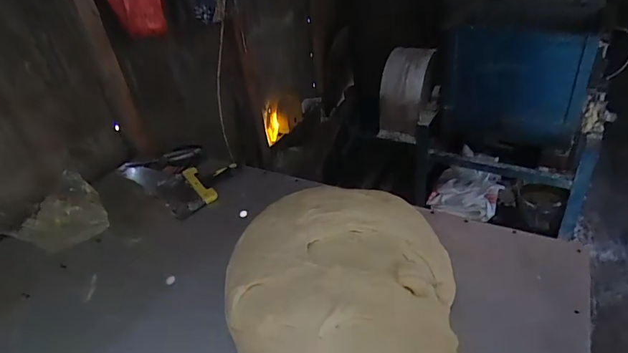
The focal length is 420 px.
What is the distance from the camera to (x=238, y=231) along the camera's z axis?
3.387 feet

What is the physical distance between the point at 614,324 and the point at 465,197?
0.766m

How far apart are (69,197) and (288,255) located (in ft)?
2.409

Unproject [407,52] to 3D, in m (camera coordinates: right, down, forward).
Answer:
(0.406, -0.536, 1.830)

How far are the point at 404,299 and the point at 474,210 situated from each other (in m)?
1.583

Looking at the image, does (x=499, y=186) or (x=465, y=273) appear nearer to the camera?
(x=465, y=273)

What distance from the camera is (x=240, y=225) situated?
104.1 cm

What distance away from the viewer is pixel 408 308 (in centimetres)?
61.4

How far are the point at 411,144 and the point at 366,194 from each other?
1.249 metres

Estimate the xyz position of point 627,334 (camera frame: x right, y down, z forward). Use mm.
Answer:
(1173, 592, 1562)

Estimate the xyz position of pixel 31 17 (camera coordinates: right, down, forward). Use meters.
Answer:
(-0.793, -0.447, 1.205)

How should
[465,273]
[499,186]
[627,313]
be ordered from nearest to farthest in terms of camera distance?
[465,273]
[627,313]
[499,186]

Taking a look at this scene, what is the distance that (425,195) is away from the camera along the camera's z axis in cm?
220.5

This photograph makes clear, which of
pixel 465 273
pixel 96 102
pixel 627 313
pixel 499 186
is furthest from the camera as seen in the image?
pixel 499 186

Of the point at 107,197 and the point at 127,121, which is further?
the point at 127,121

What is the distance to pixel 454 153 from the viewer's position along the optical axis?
6.528 feet

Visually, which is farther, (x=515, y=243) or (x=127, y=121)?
(x=127, y=121)

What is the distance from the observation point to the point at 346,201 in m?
0.803

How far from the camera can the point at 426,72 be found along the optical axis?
6.072ft

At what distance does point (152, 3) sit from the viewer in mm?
1366

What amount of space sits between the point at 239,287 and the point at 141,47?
1.020m

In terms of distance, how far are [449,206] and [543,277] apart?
4.255ft

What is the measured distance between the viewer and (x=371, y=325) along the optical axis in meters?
0.584
